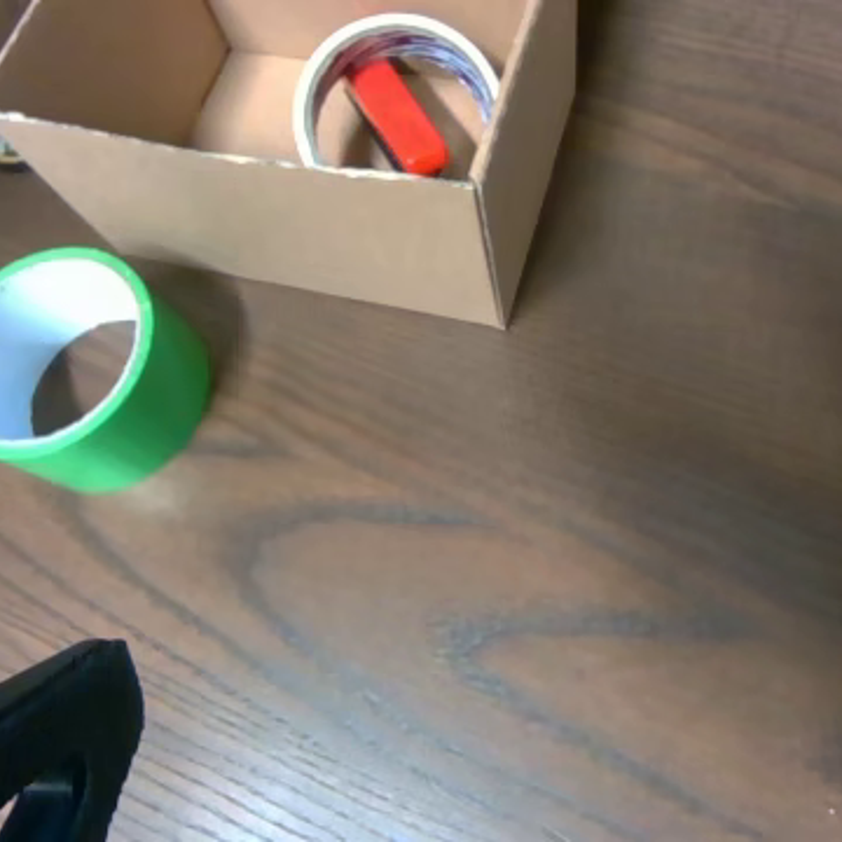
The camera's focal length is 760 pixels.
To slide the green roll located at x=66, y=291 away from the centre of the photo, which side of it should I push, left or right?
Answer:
right
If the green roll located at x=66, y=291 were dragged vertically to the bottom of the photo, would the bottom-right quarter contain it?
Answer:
no
